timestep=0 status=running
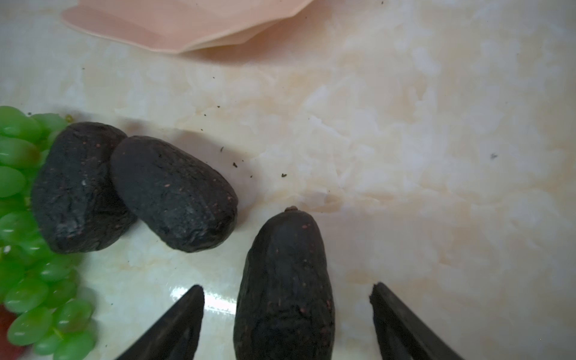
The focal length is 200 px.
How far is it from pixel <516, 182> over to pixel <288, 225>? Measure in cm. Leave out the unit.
15.6

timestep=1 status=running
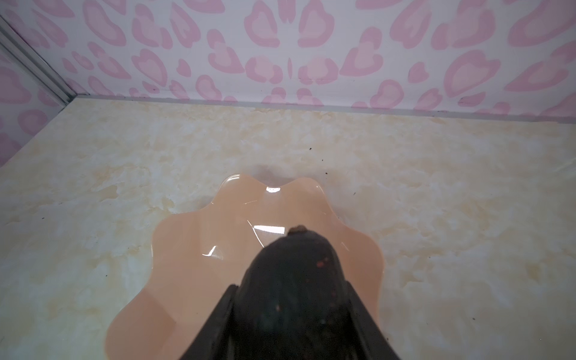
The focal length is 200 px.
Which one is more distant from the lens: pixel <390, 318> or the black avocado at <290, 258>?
pixel <390, 318>

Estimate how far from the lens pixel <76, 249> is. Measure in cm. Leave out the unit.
29.0

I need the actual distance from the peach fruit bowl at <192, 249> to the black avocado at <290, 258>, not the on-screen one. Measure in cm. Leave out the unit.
20.6

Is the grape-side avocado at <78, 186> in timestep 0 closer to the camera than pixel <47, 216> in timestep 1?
Yes

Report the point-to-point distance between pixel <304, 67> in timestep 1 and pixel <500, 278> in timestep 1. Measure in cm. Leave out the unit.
39.9

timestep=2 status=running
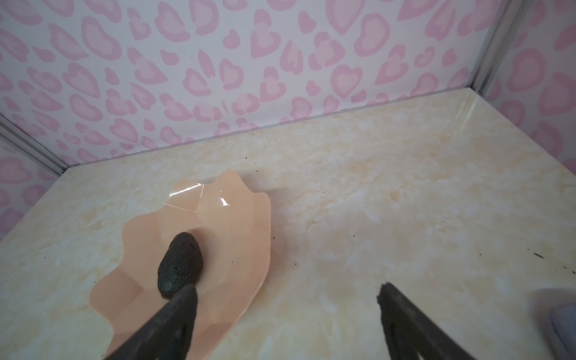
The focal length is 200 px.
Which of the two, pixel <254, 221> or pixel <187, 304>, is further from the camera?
pixel <254, 221>

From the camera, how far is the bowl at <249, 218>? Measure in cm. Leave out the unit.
32.1

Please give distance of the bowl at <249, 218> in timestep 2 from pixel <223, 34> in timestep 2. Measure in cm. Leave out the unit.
35.4

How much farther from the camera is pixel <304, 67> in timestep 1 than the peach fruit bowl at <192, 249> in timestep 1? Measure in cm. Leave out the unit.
14.1

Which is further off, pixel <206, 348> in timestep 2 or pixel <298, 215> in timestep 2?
pixel <298, 215> in timestep 2

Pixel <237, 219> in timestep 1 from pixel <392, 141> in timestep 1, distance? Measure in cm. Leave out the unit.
28.2

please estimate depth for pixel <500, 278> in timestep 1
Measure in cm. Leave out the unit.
23.1

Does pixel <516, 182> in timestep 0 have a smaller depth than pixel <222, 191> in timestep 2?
Yes

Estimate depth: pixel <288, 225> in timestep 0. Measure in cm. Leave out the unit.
11.0

